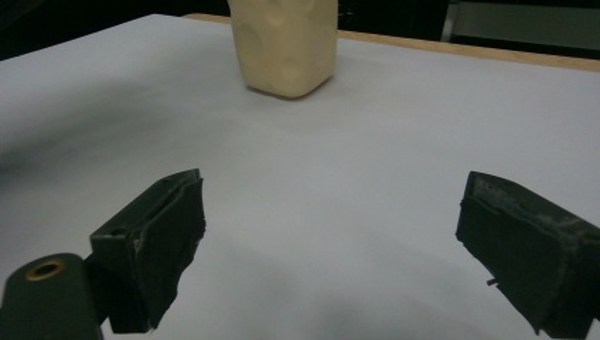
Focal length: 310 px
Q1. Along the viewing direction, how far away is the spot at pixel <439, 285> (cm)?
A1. 15.2 centimetres

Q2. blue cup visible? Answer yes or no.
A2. No

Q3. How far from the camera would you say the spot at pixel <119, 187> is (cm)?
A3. 22.2 centimetres

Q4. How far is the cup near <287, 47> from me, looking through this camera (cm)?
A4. 26.5 centimetres

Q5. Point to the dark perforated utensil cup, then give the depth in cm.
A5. Not in frame

